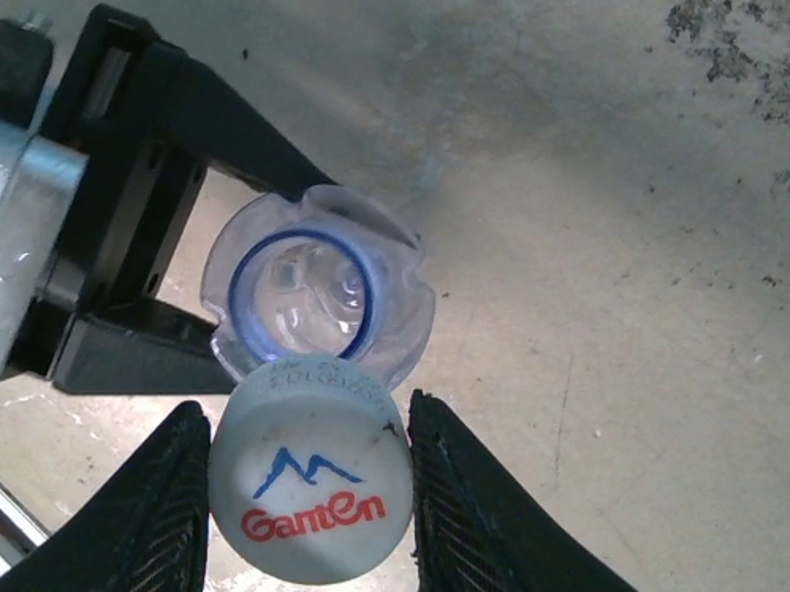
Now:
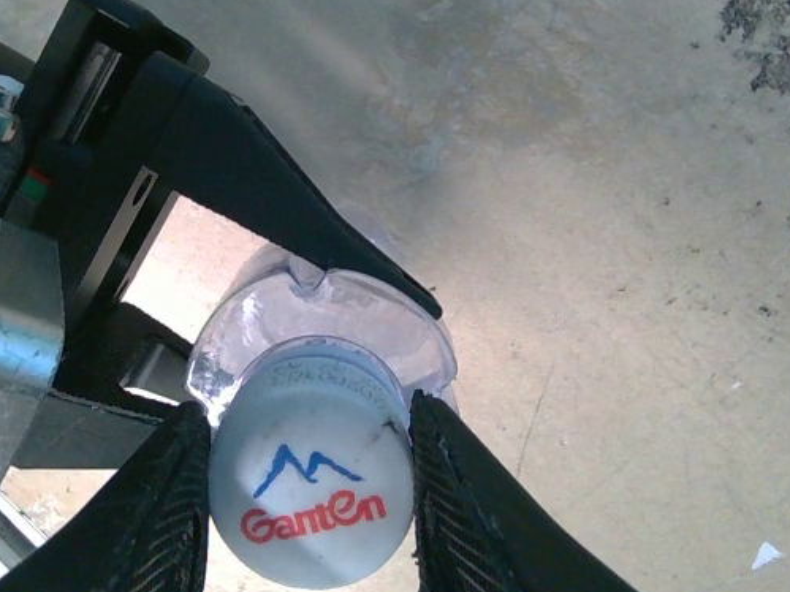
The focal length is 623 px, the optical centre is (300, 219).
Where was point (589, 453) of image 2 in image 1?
[624, 443]
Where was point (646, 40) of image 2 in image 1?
[604, 50]
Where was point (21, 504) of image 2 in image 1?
hidden
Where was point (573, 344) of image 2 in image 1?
[589, 333]
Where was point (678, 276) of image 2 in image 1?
[677, 256]
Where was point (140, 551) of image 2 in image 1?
on the gripper
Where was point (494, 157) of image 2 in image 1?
[485, 168]
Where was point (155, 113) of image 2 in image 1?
[168, 87]
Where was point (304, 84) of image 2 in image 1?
[309, 126]
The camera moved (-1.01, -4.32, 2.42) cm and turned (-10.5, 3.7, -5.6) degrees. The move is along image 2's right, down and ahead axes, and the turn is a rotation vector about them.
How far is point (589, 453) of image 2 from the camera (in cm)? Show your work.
In image 1: (624, 443)
Lens distortion: small
Corrected for the turn = (624, 443) rotated by (10.5, -3.7, 5.6) degrees = (544, 342)
Parallax in y = 342 − 453 = -111 px
Pixels from centre = 342 − 219 = 123 px
Depth = (focal length × move down − pixels from centre × move ahead) ÷ parallax = (623 × (-4.32) − 123 × 2.42) ÷ (-111) = (-2691.36 − 297.66) ÷ (-111) = -2989.02 ÷ (-111) = 26.9 cm
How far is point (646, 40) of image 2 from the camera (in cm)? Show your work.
In image 1: (604, 50)
Lens distortion: small
Corrected for the turn = (604, 50) rotated by (10.5, -3.7, 5.6) degrees = (594, -42)
Parallax in y = -42 − 40 = -82 px
Pixels from centre = -42 − 219 = -261 px
Depth = (focal length × move down − pixels from centre × move ahead) ÷ parallax = (623 × (-4.32) − (-261) × 2.42) ÷ (-82) = (-2691.36 − (-631.62)) ÷ (-82) = -2059.74 ÷ (-82) = 25.1 cm
